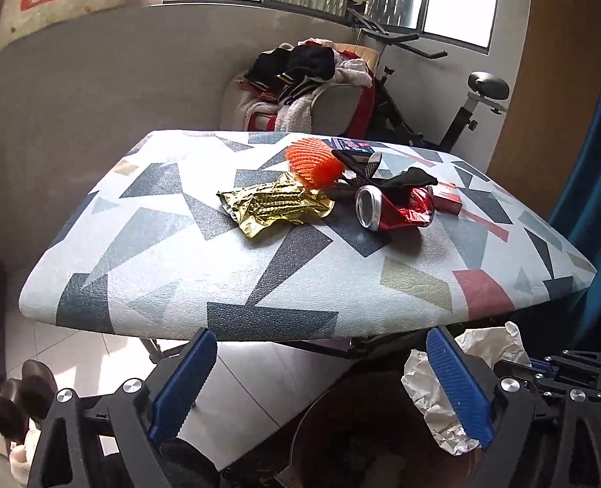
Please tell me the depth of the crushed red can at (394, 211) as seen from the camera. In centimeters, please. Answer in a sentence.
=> The depth of the crushed red can at (394, 211) is 31.1 centimeters.
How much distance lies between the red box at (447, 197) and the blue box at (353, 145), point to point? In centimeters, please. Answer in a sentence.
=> Between the red box at (447, 197) and the blue box at (353, 145), the distance is 22.1 centimeters.
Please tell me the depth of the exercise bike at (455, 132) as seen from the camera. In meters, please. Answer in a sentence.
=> From the lens, the exercise bike at (455, 132) is about 1.060 meters away.
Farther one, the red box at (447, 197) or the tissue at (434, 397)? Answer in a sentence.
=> Between the red box at (447, 197) and the tissue at (434, 397), the more distant from the lens is the red box.
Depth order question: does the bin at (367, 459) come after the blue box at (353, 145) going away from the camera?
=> nope
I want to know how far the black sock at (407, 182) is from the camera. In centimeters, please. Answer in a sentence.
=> The black sock at (407, 182) appears at a camera distance of 36.0 centimeters.
